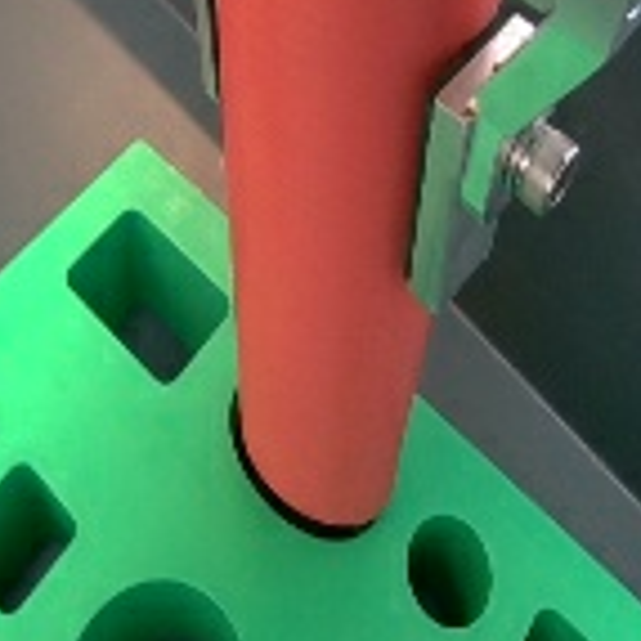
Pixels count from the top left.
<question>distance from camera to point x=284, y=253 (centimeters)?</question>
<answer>14.9 cm.</answer>
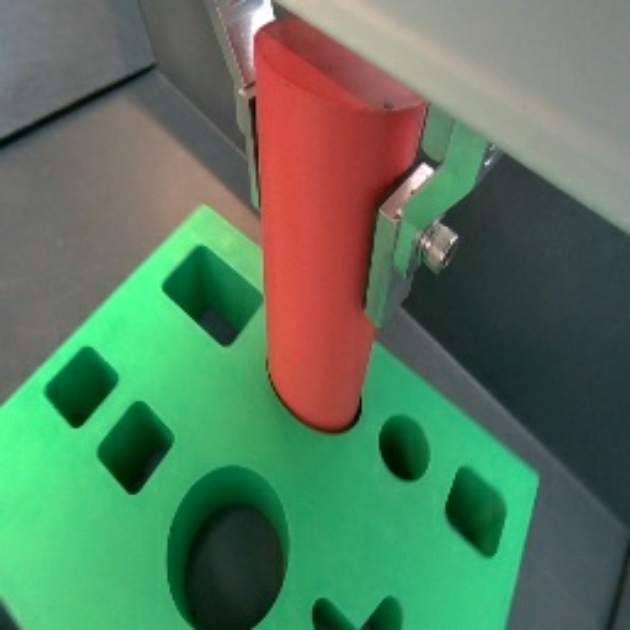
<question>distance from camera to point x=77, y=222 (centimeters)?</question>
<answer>30.0 cm.</answer>
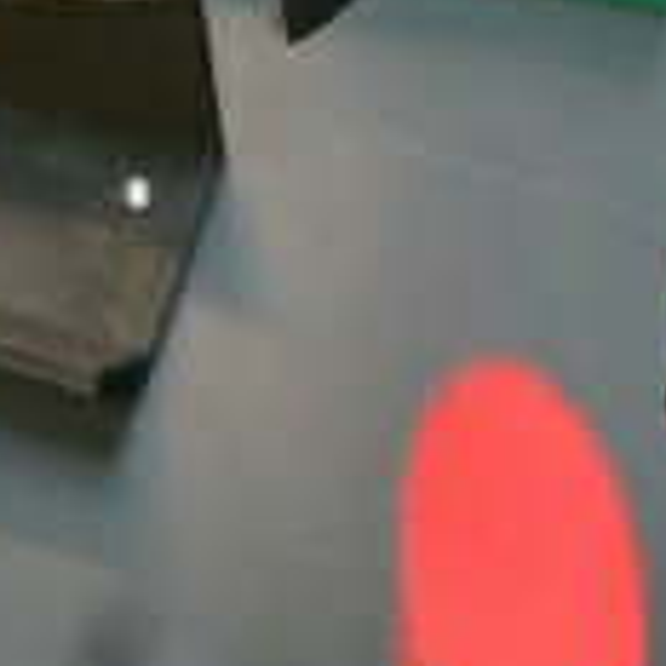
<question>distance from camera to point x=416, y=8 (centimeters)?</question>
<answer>40.3 cm.</answer>
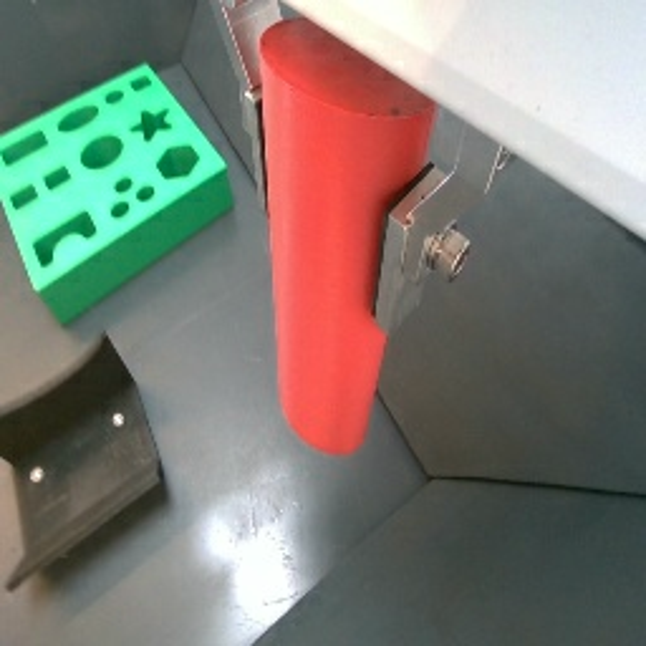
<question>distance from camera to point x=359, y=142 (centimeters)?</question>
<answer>10.2 cm.</answer>
